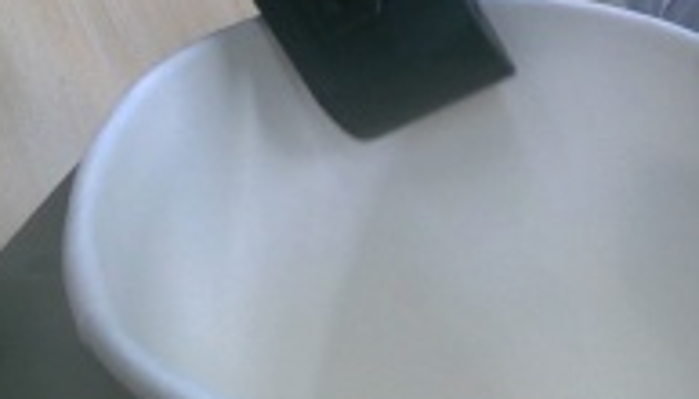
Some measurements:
[request] Distance between point (139, 262) and point (671, 128) please
[1] 121 mm
[2] 584 mm
[3] 55 mm
[4] 265 mm
[reply] [3] 55 mm
[request] Say the depth of point (139, 262).
[1] 21 mm
[2] 75 mm
[3] 40 mm
[reply] [2] 75 mm
[request] Quick check: how far is point (516, 375) from point (273, 331)?
[1] 31 mm
[2] 16 mm
[reply] [1] 31 mm
